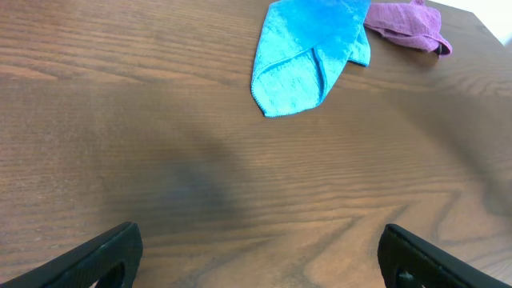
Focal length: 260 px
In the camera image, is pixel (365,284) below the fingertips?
yes

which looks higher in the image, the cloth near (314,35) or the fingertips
the cloth near (314,35)

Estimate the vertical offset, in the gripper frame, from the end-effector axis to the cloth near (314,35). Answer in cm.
4.6 up

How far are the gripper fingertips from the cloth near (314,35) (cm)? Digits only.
38.9

